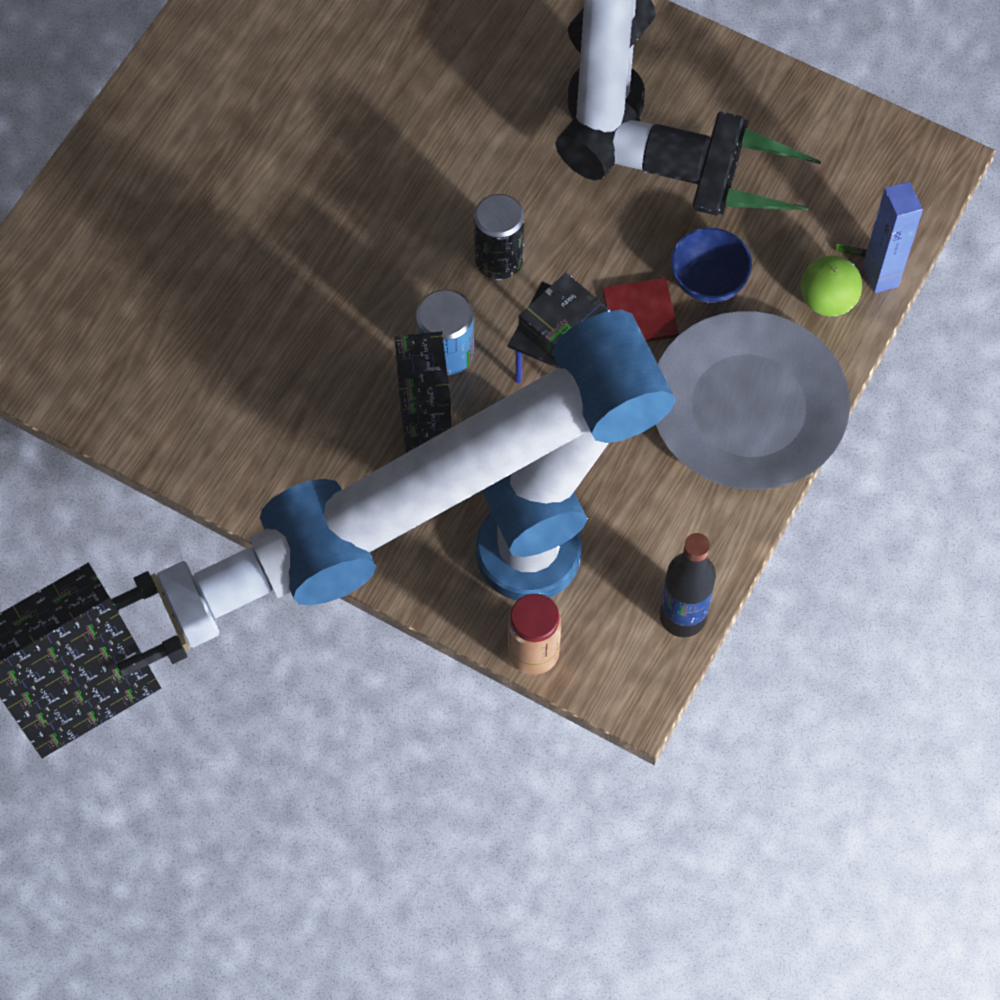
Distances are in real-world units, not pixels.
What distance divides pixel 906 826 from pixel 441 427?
1.09 m

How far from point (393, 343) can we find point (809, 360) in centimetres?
55.6

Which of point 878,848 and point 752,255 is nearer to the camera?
point 752,255

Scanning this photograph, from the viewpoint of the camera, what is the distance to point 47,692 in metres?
2.70

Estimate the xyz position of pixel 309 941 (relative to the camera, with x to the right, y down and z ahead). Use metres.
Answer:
(-0.285, 0.659, 3.523)

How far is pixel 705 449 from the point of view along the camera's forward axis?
3.09 metres

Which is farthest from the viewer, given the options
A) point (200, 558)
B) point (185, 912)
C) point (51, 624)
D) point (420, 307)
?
point (200, 558)

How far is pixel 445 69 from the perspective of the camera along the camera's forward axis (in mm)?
3343

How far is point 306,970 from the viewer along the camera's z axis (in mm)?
3505

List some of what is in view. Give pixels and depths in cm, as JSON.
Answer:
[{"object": "tile", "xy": [645, 307], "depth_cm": 317.6}]

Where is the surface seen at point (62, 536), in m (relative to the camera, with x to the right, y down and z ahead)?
(-0.703, 0.059, 3.792)

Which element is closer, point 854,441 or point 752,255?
point 752,255

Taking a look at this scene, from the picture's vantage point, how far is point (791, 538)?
3791 mm

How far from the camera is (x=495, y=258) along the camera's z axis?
3.15m

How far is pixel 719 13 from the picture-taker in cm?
420.8

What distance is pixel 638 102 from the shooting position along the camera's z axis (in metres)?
3.28

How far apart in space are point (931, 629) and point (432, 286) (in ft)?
3.48

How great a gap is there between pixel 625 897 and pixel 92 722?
1071mm
